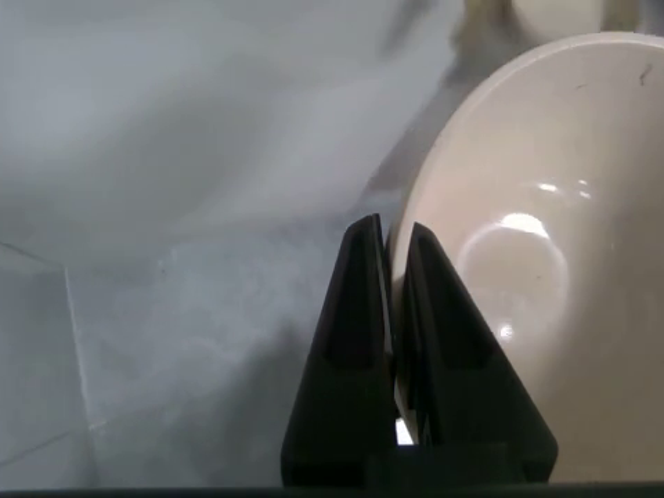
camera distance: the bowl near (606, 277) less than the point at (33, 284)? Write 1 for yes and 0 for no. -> 1
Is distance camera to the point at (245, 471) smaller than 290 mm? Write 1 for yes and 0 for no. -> 0
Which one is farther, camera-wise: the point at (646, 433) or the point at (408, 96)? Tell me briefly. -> The point at (408, 96) is the farther one.
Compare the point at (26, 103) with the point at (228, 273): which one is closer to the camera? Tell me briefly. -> The point at (26, 103).
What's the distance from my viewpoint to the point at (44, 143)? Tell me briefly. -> It's about 253 mm away.
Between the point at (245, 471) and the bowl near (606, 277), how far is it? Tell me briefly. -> Estimated: 673 mm.
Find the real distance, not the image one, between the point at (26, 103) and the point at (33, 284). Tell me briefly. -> I'd say 451 mm.
